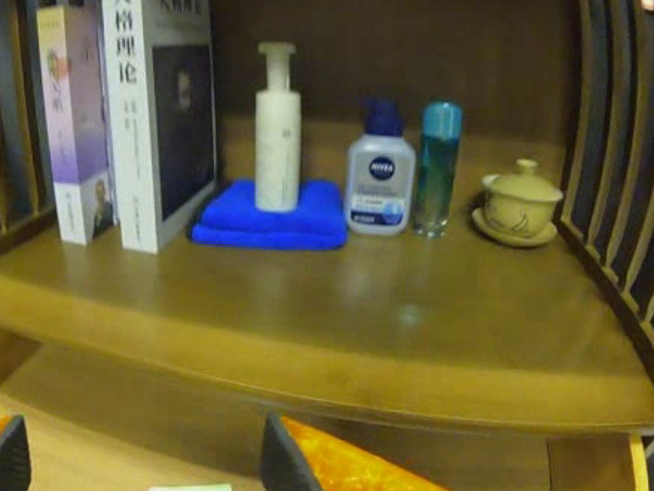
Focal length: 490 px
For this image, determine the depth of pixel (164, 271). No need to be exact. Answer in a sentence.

It's roughly 0.37 meters from the lens.

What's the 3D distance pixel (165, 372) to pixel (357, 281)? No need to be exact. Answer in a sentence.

That's roughly 0.17 meters.

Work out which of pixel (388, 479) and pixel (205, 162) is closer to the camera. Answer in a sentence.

Pixel (388, 479) is the nearer one.

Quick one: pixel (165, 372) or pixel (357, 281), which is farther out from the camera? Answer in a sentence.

Pixel (357, 281), it's more distant.

